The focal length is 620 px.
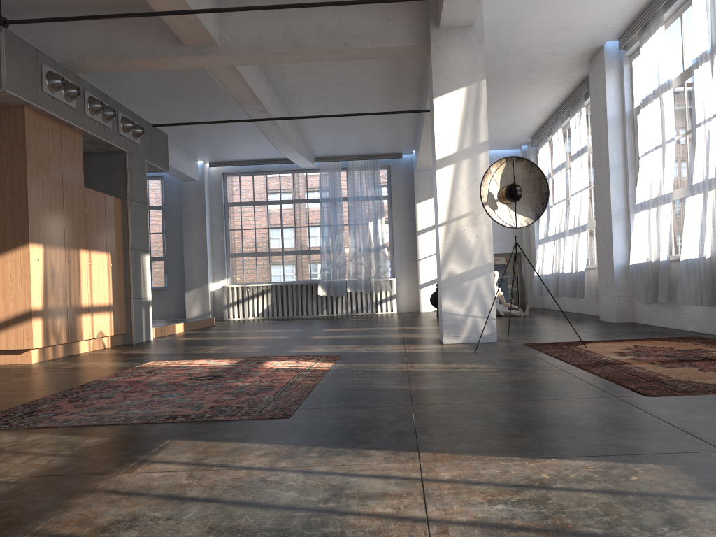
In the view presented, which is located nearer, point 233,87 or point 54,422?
point 54,422

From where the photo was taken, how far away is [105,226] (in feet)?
26.9

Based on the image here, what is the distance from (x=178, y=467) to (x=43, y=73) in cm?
598

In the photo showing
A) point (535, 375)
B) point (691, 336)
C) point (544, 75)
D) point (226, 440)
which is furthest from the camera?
point (544, 75)

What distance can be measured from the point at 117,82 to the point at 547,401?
346 inches

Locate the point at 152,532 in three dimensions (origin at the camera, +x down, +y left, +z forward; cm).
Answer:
(68, 63, 169)

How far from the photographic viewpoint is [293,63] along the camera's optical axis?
9057 millimetres

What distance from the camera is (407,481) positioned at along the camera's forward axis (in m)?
2.04

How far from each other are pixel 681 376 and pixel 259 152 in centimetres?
1233

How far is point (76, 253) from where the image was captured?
7416mm

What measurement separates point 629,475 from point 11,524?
6.20 ft

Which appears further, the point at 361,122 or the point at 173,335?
the point at 361,122

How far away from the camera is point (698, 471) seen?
6.62 feet

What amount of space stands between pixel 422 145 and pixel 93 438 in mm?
10370

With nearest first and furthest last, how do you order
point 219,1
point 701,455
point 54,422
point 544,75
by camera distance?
point 701,455 < point 54,422 < point 219,1 < point 544,75

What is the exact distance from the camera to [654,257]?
7655 millimetres

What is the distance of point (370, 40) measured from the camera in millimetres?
6983

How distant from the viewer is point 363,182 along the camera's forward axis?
1552cm

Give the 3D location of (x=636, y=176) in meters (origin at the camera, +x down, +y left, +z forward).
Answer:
(-1.48, -3.55, 8.71)

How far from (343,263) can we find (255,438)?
12587mm

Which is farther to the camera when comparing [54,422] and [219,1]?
[219,1]

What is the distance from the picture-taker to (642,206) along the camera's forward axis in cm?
811

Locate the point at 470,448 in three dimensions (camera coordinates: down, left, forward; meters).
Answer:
(0.65, -0.34, 2.42)
